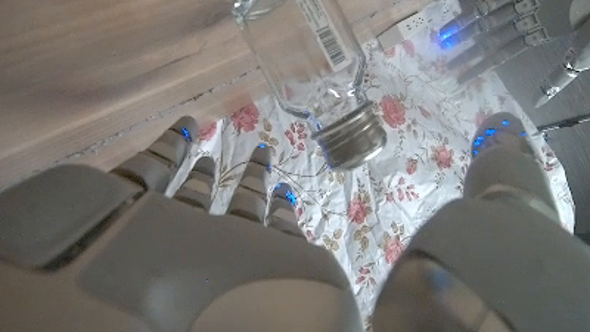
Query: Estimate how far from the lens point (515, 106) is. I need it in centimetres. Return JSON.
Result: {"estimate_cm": 102.4}
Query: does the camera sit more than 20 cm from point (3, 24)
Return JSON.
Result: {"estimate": false}
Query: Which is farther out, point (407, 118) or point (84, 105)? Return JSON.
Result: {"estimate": "point (407, 118)"}
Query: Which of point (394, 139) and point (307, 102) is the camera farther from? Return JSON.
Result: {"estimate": "point (394, 139)"}
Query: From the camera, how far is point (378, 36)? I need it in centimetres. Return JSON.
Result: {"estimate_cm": 86.5}
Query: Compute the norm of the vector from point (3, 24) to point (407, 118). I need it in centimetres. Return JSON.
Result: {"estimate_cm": 81.0}
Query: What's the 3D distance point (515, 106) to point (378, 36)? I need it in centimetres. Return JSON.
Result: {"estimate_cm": 50.5}
